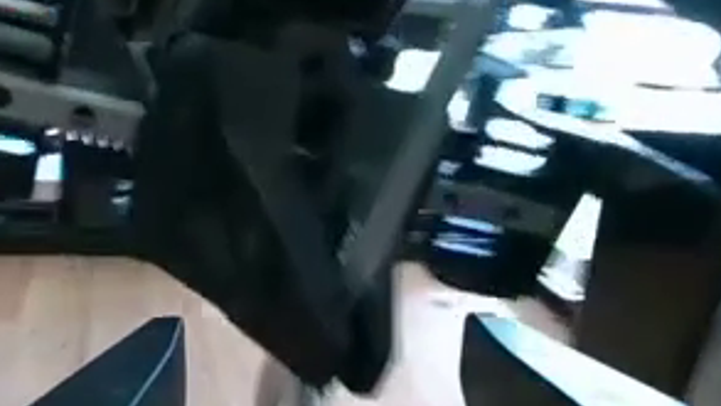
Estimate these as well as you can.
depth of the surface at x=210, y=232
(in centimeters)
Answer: ~18.0 cm
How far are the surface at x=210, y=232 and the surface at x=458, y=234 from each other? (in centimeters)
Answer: ~8.9 cm
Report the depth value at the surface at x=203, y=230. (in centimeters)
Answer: ~18.2 cm
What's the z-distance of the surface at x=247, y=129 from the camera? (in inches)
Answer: ~6.9 in
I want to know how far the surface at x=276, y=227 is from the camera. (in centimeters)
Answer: ~15.8 cm
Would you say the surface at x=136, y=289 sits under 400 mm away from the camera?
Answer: no
